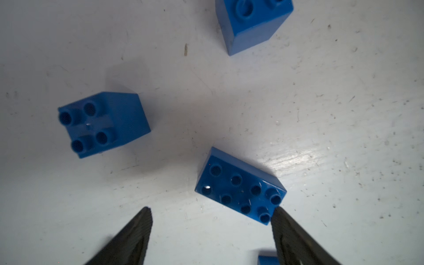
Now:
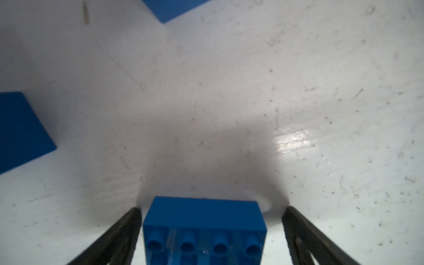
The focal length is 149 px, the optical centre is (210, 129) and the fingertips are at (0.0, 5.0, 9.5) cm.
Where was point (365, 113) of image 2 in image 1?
[358, 112]
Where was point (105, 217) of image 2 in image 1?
[173, 184]
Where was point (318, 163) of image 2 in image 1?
[328, 147]
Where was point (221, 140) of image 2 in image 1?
[260, 128]
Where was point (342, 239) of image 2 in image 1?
[350, 211]
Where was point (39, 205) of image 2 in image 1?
[129, 173]
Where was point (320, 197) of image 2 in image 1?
[330, 174]
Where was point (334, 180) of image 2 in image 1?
[340, 161]
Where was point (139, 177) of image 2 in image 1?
[202, 153]
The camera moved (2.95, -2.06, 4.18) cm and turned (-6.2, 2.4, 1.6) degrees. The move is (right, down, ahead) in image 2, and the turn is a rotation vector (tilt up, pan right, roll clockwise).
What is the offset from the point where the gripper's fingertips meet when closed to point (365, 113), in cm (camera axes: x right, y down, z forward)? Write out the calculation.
Same point in image 1: (358, 112)
Lens distortion: small
Without the rotation = (358, 112) rotated by (6.2, -2.4, -1.6) degrees = (348, 92)
Disparity in y = 92 − 113 = -21 px
Pixels from centre = 92 − 129 = -37 px
Depth = (focal length × move down − pixels from centre × move ahead) ÷ disparity = (149 × (-2.06) − (-37) × 4.18) ÷ (-21) = (-306.94 − (-154.66)) ÷ (-21) = -152.28 ÷ (-21) = 7.3 cm
Right of the camera = (x − centre x) × depth ÷ focal length = (365 − 210) × 7.3 ÷ 149 = 7.6 cm
Down from the camera = (y − centre y) × depth ÷ focal length = (113 − 129) × 7.3 ÷ 149 = -0.8 cm
Offset = (right, down, depth) − fingertips = (7.6, -0.8, 7.3) − (0.0, 5.0, 9.5) = (7.6, -5.8, -2.2) cm
Between the fingers? no
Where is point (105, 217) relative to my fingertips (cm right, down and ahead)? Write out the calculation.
Same point in image 1: (173, 184)
Lens distortion: small
Without the rotation = (173, 184) rotated by (6.2, -2.4, -1.6) degrees = (169, 168)
Disparity in x = 169 − 105 = 64 px
Pixels from centre = 169 − 210 = -41 px
Depth = (focal length × move right − pixels from centre × move ahead) ÷ disparity = (149 × 2.95 − (-41) × 4.18) ÷ 64 = (439.55 − (-171.38)) ÷ 64 = 610.93 ÷ 64 = 9.5 cm
Right of the camera ≈ -6.8 cm
Down from the camera ≈ 5.3 cm
Offset = (right, down, depth) − fingertips = (-6.8, 5.3, 9.5) − (0.0, 5.0, 9.5) = (-6.8, 0.3, 0.0) cm
Between the fingers? no
